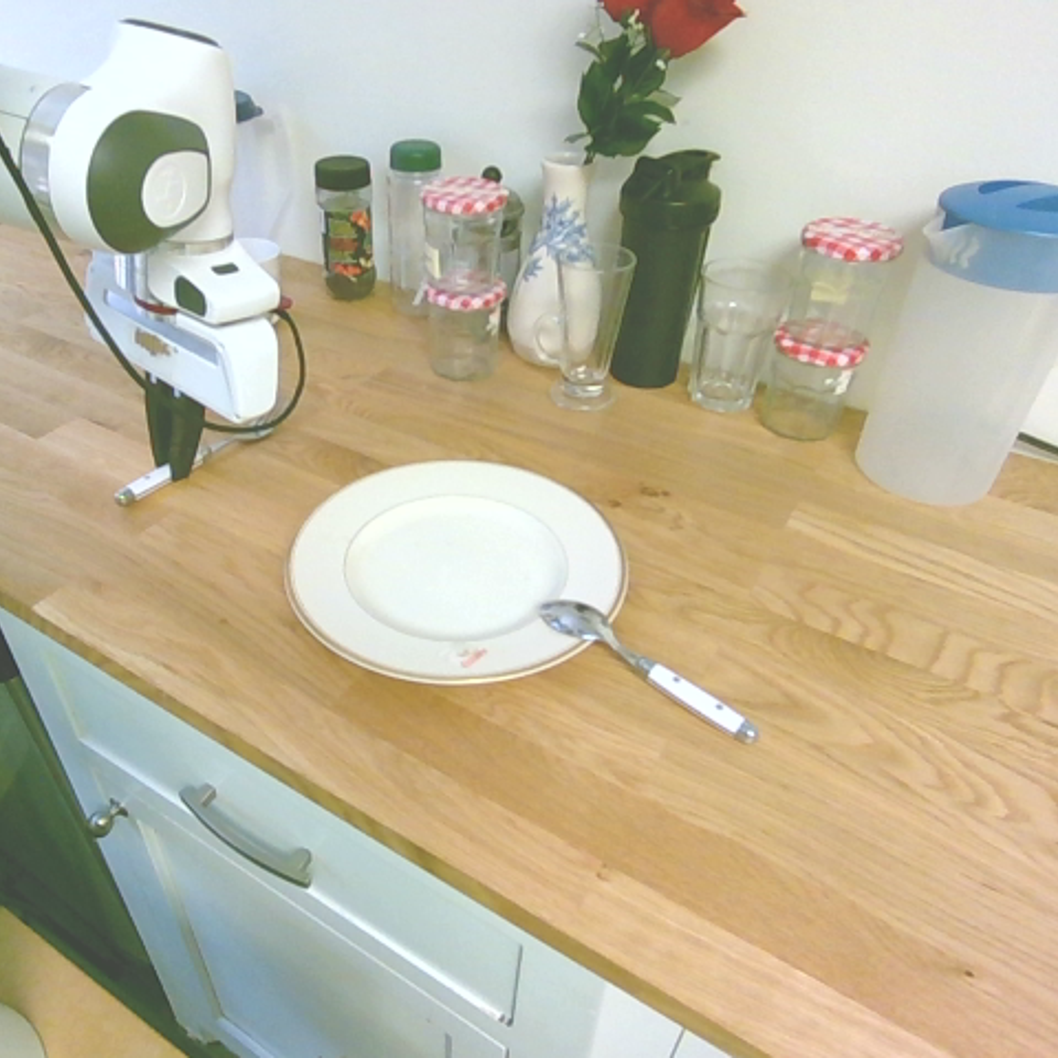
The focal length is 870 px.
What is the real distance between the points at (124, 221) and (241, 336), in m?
0.13
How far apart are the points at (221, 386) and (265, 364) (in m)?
0.04
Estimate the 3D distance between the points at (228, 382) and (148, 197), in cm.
15.1
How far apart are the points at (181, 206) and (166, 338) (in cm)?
14.4
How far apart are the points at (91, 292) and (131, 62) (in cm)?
22.4
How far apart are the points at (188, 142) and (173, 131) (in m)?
0.01
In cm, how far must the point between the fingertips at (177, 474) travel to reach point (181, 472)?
1.5
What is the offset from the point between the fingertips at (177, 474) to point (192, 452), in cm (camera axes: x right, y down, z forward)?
1.9, -1.8, -1.8
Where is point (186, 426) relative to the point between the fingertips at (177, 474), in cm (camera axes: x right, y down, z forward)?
2.1, -3.7, -4.6
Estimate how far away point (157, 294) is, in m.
0.63
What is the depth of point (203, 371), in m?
0.66
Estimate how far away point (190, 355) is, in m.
0.66
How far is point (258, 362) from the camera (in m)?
0.64
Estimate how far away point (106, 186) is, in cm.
50.1
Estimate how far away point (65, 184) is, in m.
0.50
